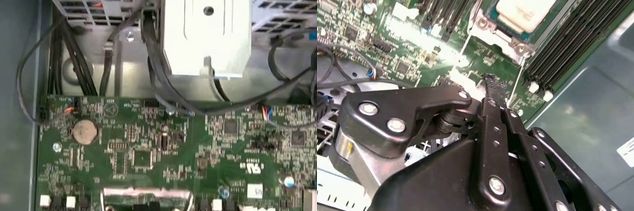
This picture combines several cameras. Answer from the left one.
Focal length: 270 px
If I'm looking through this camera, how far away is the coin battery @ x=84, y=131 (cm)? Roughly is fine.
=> 22 cm from the camera.
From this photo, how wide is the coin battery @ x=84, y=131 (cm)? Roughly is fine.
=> The coin battery @ x=84, y=131: about 2 cm.
